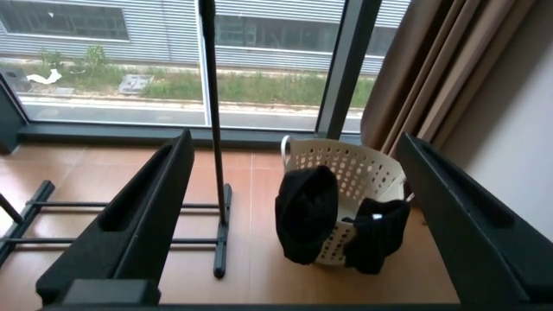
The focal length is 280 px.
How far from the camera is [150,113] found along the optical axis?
143.2cm

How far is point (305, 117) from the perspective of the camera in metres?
1.518
